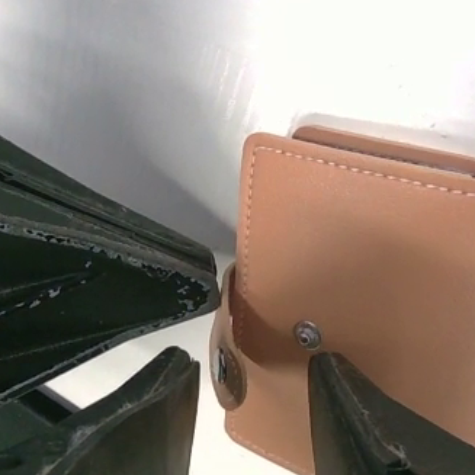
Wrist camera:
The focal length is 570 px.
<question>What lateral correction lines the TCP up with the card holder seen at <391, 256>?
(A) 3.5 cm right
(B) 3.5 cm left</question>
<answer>(A) 3.5 cm right</answer>
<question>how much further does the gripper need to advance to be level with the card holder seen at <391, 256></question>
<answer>1.6 cm</answer>
